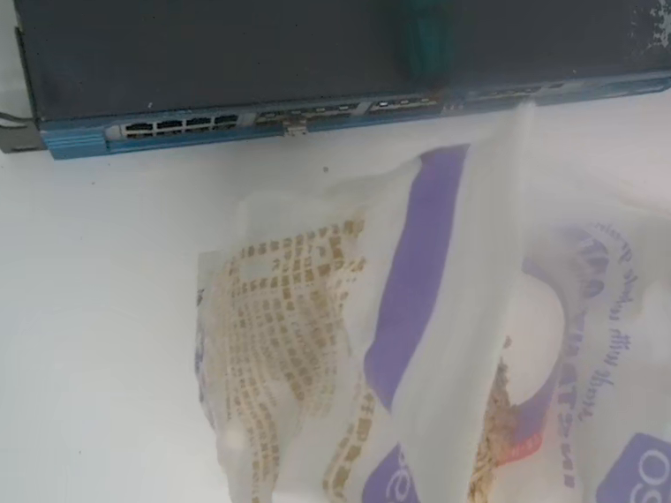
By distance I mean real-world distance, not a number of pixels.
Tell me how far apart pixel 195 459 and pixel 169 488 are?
0.018m

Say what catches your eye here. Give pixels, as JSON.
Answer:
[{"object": "pouch", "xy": [335, 383]}]

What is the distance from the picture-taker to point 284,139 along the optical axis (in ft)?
1.220

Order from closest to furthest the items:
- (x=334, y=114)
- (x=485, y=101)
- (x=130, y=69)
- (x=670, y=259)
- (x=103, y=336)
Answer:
(x=670, y=259), (x=130, y=69), (x=103, y=336), (x=334, y=114), (x=485, y=101)

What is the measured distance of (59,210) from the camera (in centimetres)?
33.6

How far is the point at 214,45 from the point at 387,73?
9.3 centimetres

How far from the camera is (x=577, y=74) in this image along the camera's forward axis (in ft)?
1.267

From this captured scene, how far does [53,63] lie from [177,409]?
168mm

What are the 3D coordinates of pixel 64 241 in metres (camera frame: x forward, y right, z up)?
(0.334, -0.133, 0.004)

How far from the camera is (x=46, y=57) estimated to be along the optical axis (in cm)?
30.1

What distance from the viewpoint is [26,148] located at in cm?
32.9

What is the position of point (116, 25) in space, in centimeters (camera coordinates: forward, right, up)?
(31.1, -10.0, 10.0)

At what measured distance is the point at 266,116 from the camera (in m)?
0.346

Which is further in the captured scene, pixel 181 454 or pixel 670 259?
pixel 181 454

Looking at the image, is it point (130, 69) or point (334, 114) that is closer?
point (130, 69)

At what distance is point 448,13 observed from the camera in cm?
33.3

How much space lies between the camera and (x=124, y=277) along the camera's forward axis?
33.9cm

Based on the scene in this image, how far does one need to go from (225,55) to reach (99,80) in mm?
60
